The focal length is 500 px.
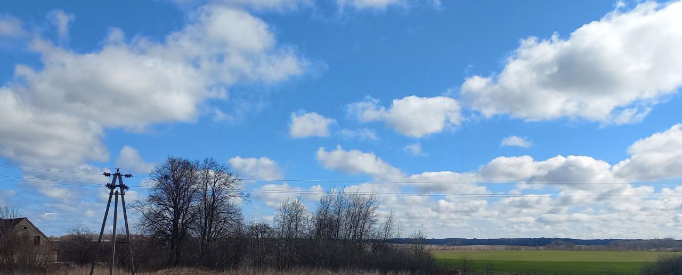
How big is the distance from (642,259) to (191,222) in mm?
67207

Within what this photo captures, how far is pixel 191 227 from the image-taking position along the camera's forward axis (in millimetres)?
53188

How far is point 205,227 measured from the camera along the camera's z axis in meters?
53.9

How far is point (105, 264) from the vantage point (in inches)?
1727

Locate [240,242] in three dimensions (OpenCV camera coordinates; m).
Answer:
(-10.47, 10.89, 51.84)

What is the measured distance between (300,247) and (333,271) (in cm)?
663

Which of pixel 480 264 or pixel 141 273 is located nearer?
pixel 141 273

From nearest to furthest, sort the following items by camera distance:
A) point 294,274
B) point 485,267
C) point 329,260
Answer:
1. point 294,274
2. point 329,260
3. point 485,267

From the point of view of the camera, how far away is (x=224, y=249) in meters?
51.6

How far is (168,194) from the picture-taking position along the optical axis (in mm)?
52469

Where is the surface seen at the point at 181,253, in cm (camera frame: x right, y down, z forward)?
(-1677, 1221, 5253)

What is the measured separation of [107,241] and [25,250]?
6.60 m

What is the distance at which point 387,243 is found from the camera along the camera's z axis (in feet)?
187

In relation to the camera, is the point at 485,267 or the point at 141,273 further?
the point at 485,267

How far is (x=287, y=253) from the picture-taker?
168 feet

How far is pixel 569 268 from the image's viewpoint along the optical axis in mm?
66875

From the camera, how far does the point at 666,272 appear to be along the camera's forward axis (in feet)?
143

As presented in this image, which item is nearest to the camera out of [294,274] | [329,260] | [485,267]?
[294,274]

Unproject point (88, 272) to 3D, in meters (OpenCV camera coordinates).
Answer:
(-19.07, 10.19, 37.78)

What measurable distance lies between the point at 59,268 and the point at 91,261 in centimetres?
1482

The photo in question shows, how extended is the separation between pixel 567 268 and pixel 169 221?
5131 centimetres

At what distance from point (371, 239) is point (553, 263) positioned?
35.2m

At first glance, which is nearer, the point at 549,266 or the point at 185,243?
the point at 185,243
